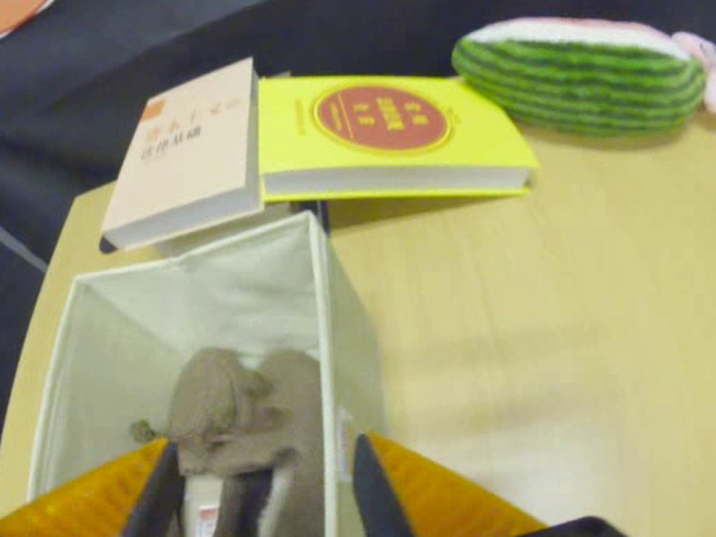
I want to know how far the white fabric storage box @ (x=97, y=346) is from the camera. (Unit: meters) approximately 0.262 meters
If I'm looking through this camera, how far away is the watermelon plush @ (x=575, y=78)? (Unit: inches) approximately 13.5 inches
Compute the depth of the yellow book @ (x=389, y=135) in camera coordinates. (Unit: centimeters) approximately 38.9 centimeters
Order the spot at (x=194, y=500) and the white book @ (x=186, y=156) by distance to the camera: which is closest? the spot at (x=194, y=500)
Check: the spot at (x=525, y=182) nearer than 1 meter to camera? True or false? true
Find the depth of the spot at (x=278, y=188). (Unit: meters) approximately 0.367 meters
